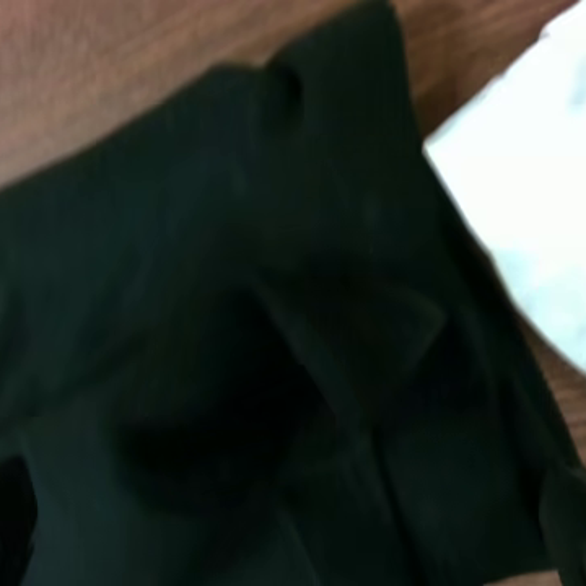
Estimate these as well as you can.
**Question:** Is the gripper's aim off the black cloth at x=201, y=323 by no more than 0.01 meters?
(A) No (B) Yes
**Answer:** A

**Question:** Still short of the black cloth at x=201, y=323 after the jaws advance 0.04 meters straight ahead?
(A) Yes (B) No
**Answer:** A

